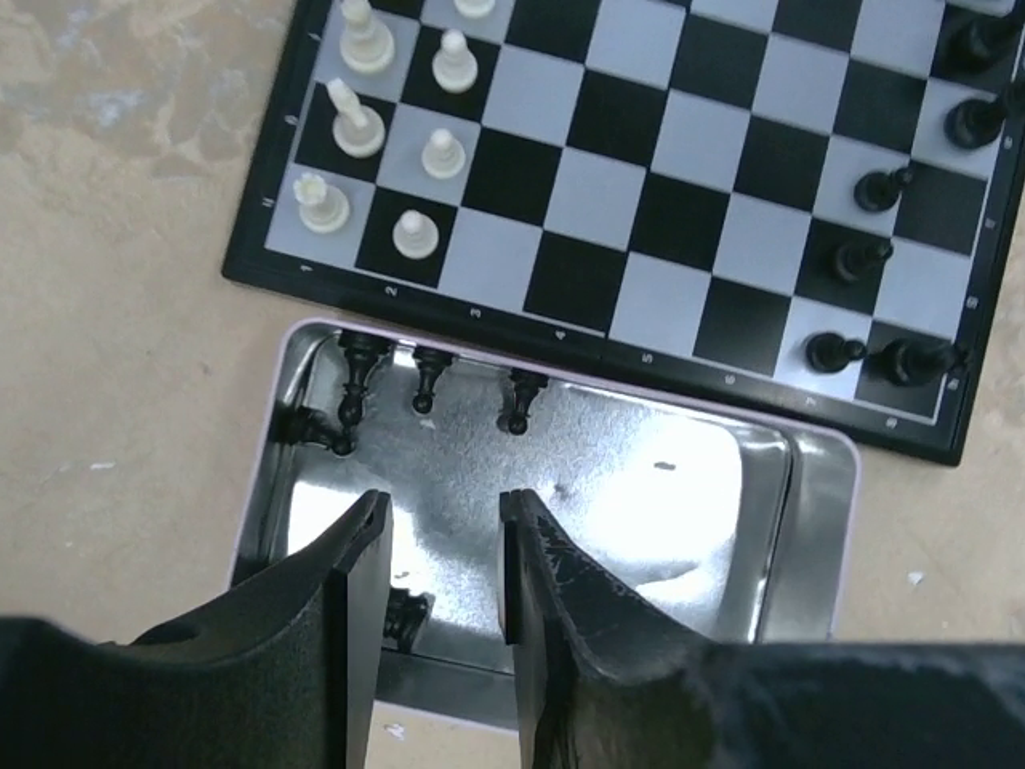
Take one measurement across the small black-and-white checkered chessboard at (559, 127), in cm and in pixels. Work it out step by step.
Real size ≈ 27.9 cm
Opposite edges: (283, 58), (1006, 239)
Size in the image = √((1006 - 283)² + (239 - 58)²) = 745 px
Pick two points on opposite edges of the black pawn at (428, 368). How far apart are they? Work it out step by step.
Real size ≈ 2.3 cm
Opposite edges: (412, 405), (437, 349)
Size in the image = √((437 - 412)² + (405 - 349)²) = 61 px
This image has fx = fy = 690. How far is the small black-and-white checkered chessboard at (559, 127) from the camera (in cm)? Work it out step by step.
Distance = focal length × real size / size in the image = 690 × 27.9 / 745 = 25.8 cm
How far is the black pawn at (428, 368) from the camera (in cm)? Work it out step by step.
Distance = focal length × real size / size in the image = 690 × 2.3 / 61 = 26.0 cm
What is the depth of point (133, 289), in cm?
26.3
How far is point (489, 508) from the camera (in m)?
0.262
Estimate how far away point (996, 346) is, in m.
0.274
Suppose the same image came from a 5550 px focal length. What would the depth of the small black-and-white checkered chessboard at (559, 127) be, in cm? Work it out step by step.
Distance = focal length × real size / size in the image = 5550 × 27.9 / 745 = 207.8 cm
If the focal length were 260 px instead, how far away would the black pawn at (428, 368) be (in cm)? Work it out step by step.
Distance = focal length × real size / size in the image = 260 × 2.3 / 61 = 9.8 cm
